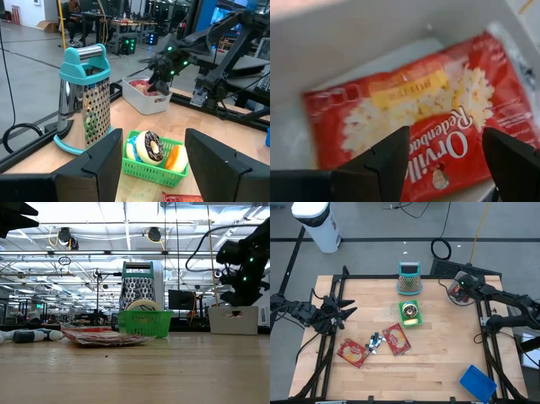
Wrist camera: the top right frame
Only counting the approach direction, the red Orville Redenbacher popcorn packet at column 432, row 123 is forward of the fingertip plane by 1.8 centimeters.
